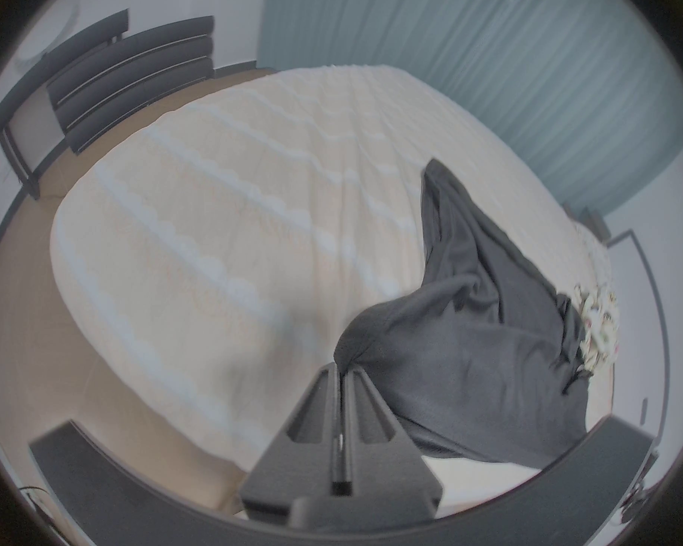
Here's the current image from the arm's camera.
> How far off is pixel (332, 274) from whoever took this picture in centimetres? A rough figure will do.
15
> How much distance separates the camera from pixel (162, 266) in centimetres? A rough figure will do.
11
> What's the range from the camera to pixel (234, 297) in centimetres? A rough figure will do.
12
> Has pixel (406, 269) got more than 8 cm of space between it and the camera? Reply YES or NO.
YES
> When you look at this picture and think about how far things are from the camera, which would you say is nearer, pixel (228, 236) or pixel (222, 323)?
pixel (222, 323)
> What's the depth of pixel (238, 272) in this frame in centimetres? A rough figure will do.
13
